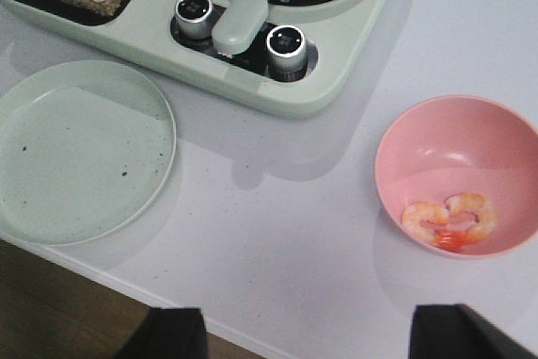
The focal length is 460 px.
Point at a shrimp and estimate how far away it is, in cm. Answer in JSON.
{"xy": [423, 214], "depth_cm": 38.3}
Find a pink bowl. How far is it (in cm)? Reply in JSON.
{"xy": [454, 145], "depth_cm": 40.0}
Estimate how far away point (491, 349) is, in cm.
9.0
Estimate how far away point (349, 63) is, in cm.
38.8
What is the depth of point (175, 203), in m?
0.413
